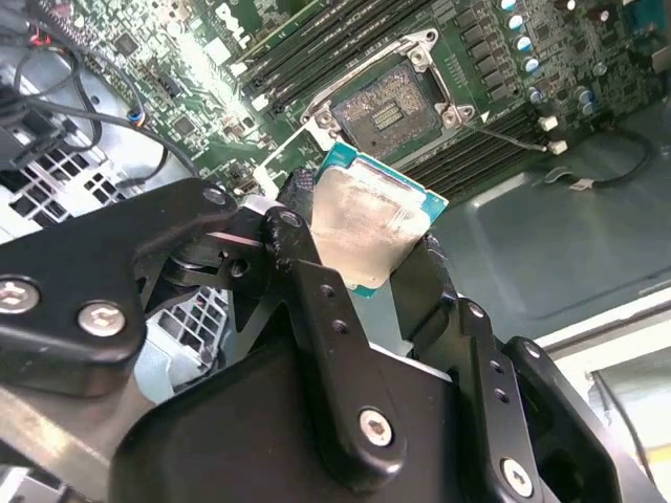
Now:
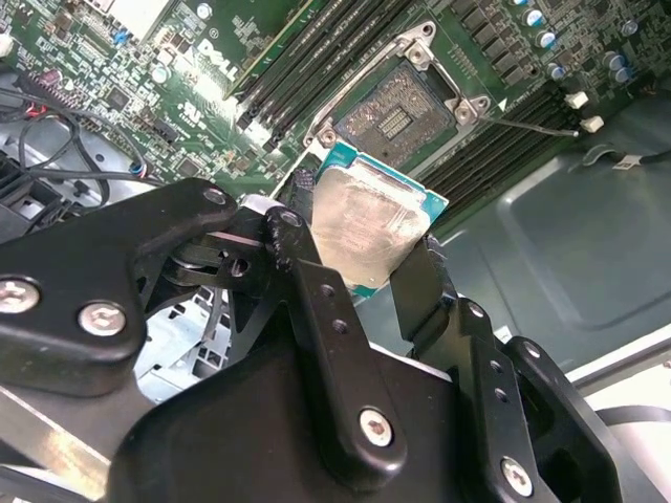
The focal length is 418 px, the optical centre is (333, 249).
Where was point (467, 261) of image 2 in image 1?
hidden
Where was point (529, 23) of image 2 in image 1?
[519, 48]
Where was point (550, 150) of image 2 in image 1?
[520, 164]
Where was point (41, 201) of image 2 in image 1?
[33, 130]
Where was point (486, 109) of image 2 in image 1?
[470, 118]
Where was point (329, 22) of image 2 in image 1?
[344, 11]
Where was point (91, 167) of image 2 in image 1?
[87, 106]
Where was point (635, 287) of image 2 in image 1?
[573, 288]
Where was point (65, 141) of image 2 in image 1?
[63, 77]
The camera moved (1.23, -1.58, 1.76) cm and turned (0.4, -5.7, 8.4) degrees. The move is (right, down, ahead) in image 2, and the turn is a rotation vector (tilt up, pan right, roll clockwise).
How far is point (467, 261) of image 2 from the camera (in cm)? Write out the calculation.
Same point in image 1: hidden, so can't triangulate
Depth by eye: about 27.7 cm
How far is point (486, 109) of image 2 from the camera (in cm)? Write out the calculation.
Same point in image 1: (470, 118)
Lens distortion: small
Corrected for the turn = (470, 118) rotated by (-0.4, 5.7, -8.4) degrees = (496, 94)
Disparity in y = 94 - 109 = -15 px
Pixels from centre = 94 - 249 = -155 px
Depth = (focal length * move down - pixels from centre * move ahead) / disparity = (418 * (-1.58) - (-155) * 1.76) / (-15) = (-660.44 - (-272.8)) / (-15) = -387.64 / (-15) = 25.8 cm
